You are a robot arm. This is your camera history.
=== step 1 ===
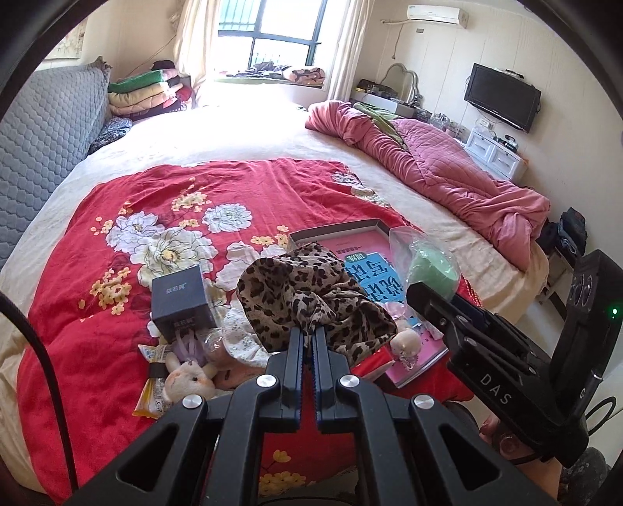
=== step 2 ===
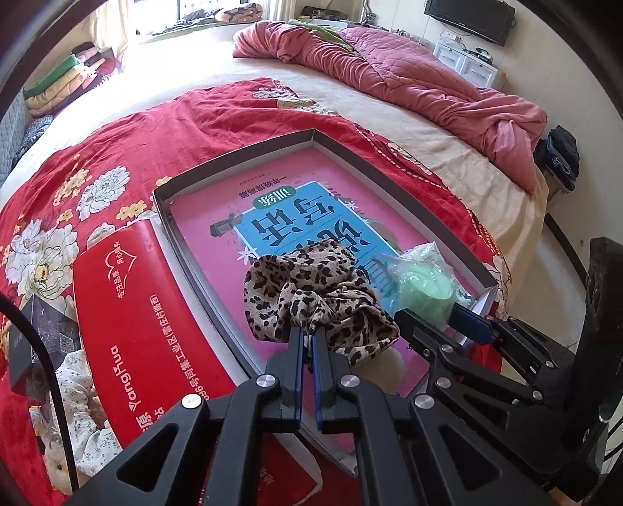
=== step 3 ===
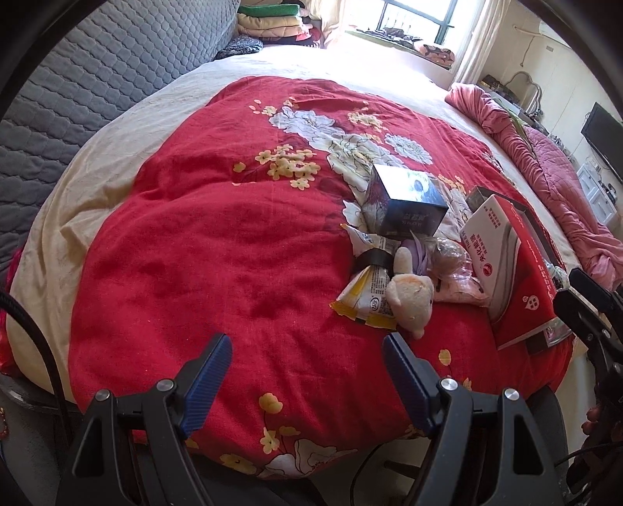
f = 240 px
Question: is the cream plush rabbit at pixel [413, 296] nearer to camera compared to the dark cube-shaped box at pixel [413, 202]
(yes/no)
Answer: Yes

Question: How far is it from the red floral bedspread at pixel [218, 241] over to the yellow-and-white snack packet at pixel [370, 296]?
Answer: 151mm

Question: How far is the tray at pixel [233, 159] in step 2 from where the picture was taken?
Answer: 245mm

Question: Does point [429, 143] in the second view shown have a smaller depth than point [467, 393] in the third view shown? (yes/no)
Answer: No

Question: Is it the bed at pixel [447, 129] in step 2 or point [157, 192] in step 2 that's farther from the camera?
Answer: The bed at pixel [447, 129] in step 2

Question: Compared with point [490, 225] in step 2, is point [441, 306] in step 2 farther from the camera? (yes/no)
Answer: No

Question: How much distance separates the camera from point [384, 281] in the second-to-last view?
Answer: 209mm

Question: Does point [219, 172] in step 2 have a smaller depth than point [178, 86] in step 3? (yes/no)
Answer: Yes

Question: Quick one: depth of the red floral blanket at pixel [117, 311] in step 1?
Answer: 274mm

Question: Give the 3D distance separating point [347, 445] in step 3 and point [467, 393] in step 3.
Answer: 158mm

